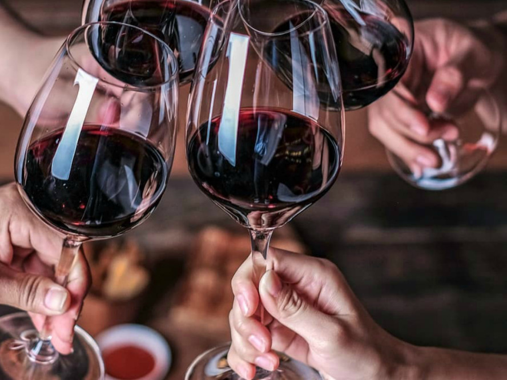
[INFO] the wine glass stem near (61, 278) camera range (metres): 0.678
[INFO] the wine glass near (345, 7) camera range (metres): 0.685
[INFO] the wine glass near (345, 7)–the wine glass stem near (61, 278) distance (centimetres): 23.0
